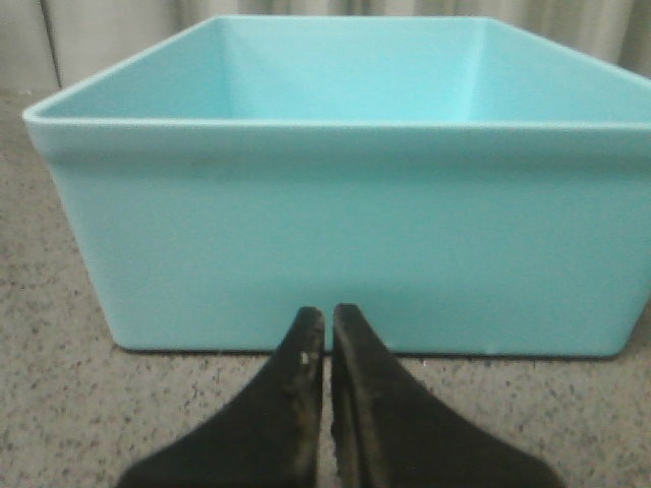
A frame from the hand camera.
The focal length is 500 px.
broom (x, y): not in the image
box position in the image: (x=347, y=223)
